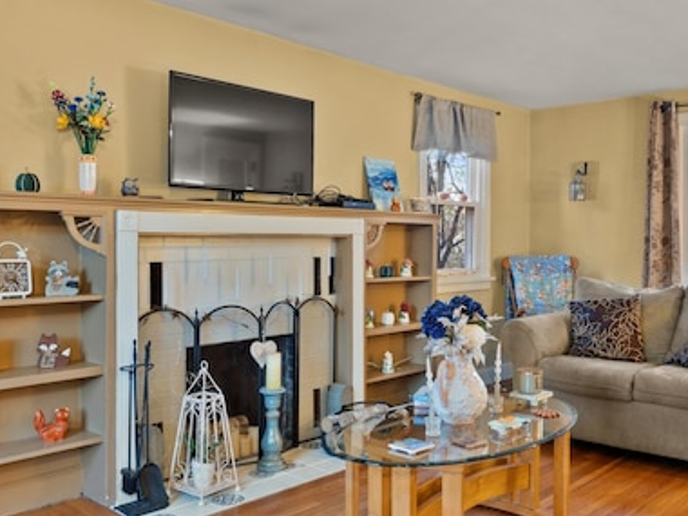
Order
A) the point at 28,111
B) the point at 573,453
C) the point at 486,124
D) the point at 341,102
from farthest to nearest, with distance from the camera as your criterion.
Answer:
the point at 486,124 > the point at 341,102 > the point at 573,453 > the point at 28,111

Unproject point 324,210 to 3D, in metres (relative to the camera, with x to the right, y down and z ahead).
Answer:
(-0.10, -0.27, 3.96)

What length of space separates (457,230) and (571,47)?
1.84 m

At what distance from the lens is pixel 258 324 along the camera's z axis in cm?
378

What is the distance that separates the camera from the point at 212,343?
11.8 ft

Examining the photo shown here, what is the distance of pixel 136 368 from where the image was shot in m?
3.20

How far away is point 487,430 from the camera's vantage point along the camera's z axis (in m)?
2.59

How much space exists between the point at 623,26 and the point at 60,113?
2933mm

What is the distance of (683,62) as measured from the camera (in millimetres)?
4416

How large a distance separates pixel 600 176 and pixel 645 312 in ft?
6.40

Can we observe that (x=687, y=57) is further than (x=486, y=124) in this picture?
No

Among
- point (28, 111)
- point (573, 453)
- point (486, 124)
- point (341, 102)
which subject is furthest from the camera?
point (486, 124)

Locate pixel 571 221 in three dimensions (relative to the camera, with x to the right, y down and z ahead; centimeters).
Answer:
(200, -32, 590)

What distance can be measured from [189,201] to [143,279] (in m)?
0.43

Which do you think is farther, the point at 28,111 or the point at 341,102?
the point at 341,102

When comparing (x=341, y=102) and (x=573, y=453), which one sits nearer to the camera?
(x=573, y=453)

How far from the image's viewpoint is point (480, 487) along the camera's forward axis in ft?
8.52

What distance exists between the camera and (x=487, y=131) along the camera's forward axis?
5.54 metres

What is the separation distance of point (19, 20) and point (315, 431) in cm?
256

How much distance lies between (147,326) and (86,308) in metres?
0.28

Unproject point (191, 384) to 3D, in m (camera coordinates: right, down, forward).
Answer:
(-0.75, 0.63, 3.48)

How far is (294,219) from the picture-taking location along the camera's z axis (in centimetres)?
379

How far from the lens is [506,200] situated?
593cm
